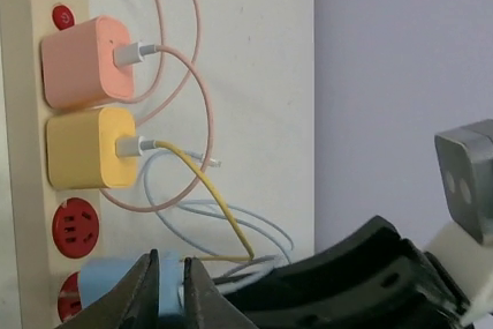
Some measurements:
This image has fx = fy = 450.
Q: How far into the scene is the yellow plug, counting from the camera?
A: 236 mm.
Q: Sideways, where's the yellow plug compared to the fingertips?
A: Left 52 mm.
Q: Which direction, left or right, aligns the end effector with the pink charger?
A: Left.
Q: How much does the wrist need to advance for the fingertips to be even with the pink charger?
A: 123 mm.
